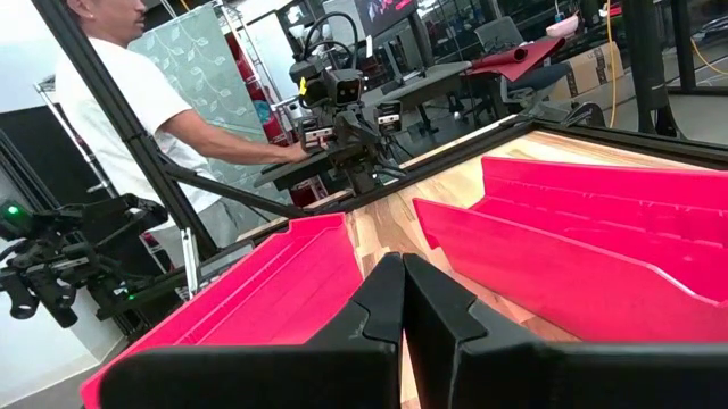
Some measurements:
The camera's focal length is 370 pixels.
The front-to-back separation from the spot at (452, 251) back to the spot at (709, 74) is 231.3 cm.
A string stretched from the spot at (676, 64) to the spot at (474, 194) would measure 319.0 cm.
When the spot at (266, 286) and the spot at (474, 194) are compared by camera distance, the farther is the spot at (474, 194).
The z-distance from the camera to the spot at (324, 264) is 41.7 cm.
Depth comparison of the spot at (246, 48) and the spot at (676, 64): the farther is the spot at (676, 64).
